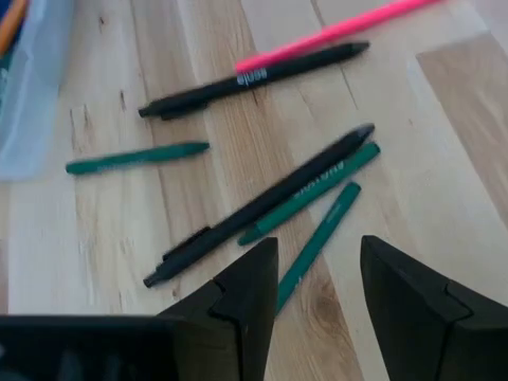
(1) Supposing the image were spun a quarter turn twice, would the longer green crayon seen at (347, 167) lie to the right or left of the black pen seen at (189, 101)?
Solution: left
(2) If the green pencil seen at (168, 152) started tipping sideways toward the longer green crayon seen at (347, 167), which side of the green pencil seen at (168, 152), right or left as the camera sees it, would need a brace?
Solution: right
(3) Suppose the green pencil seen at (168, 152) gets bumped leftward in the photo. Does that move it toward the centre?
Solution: no
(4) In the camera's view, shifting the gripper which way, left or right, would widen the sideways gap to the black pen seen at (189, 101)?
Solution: right
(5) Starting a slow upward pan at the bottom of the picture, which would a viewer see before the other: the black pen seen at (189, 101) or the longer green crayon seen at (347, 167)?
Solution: the longer green crayon
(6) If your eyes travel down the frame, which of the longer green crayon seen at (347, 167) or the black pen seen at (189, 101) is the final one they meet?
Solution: the longer green crayon
